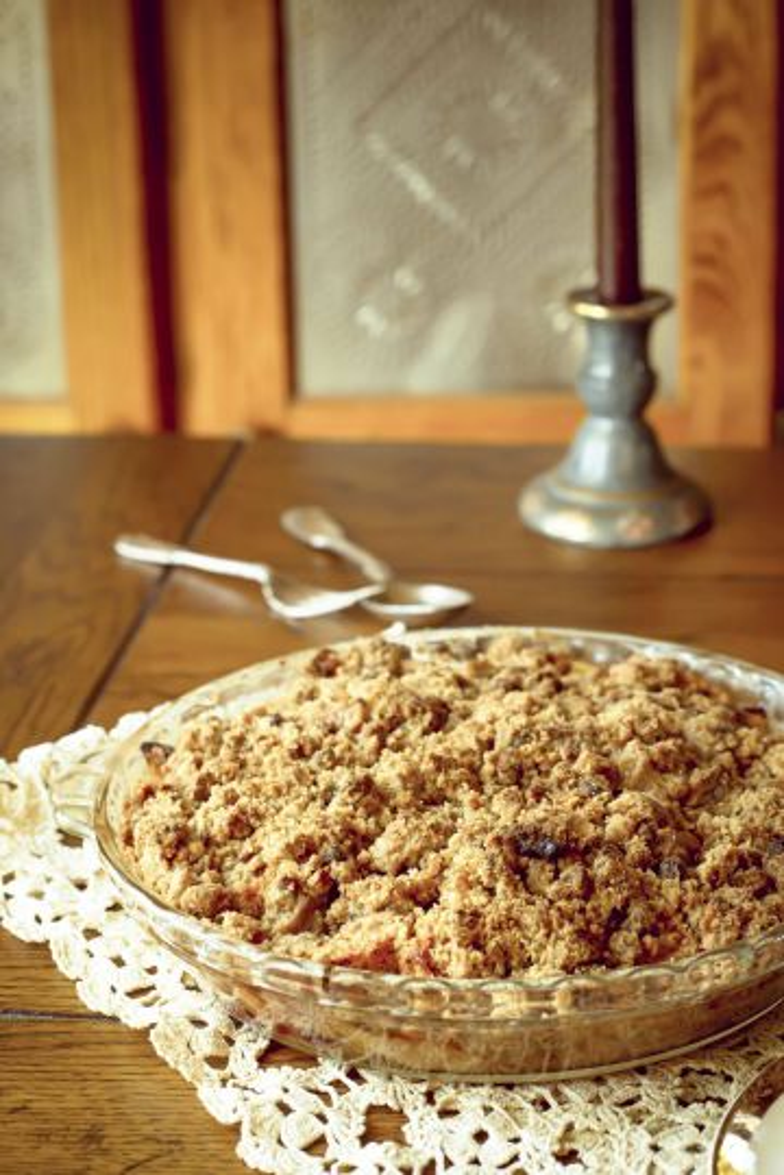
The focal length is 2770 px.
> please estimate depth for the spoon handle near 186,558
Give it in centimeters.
139.6 cm
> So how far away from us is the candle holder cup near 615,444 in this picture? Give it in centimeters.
143.7 cm
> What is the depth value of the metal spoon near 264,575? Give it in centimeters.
136.9 cm
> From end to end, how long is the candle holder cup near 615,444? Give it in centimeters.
12.5 cm
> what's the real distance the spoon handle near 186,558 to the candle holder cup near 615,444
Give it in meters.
0.231 m
